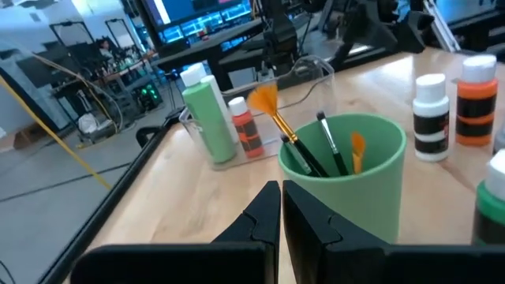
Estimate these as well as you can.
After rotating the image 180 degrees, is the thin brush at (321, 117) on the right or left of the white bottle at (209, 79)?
left

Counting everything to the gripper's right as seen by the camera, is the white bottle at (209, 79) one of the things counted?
no

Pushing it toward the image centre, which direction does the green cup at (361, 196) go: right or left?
left

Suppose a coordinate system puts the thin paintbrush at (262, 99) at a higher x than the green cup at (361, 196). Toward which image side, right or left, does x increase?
left

